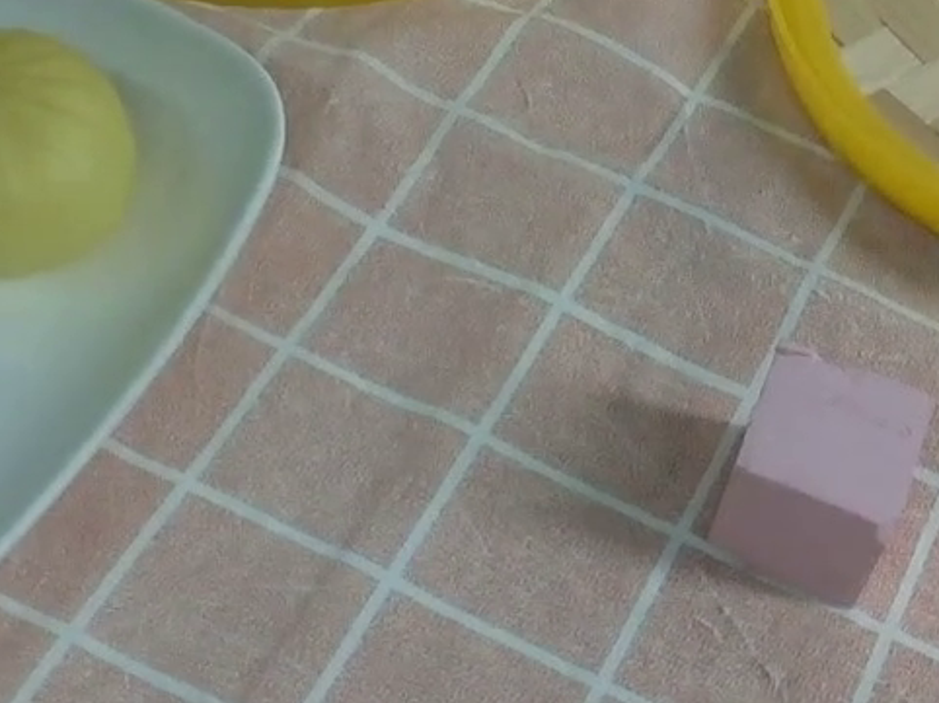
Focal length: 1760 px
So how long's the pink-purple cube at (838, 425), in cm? I'd say 4.8 centimeters.
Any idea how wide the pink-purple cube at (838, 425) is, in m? roughly 0.034 meters
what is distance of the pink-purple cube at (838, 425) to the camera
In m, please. That's 0.360 meters.
